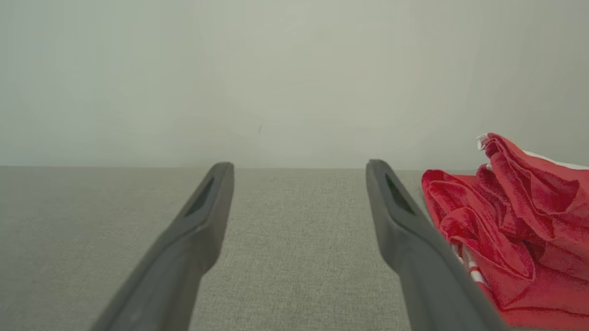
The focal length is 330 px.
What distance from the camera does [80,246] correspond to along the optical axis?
1.033ft

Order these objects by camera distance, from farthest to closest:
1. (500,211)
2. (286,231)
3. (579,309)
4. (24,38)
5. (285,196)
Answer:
(24,38), (285,196), (286,231), (500,211), (579,309)

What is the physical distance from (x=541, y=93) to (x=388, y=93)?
0.235 metres

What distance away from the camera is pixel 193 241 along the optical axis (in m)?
0.082

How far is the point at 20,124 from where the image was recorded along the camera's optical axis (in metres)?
0.669

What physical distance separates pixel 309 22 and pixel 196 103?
0.784ft

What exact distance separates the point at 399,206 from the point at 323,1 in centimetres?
47.9

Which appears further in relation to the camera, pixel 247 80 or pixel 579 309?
pixel 247 80

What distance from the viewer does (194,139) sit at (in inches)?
24.52

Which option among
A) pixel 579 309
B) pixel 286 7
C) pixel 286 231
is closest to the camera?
pixel 579 309

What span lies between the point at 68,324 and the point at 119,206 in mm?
159

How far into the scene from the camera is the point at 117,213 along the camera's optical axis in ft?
1.194

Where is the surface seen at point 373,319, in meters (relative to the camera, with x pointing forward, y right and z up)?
(0.229, 0.054, -0.107)

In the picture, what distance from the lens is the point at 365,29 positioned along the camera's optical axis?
50.1 centimetres

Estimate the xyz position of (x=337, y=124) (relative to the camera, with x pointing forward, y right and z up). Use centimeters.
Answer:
(56.9, 7.3, 7.0)

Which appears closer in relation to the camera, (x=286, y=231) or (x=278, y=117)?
(x=286, y=231)

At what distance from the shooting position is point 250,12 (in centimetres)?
51.8

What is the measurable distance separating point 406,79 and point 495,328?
512mm

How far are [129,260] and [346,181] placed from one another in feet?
0.813

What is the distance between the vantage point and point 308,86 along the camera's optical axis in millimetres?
551

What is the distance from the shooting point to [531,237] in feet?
0.783

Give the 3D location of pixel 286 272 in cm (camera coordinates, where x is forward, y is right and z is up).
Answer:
(27.3, -0.7, -8.7)

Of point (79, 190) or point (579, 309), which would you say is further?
point (79, 190)
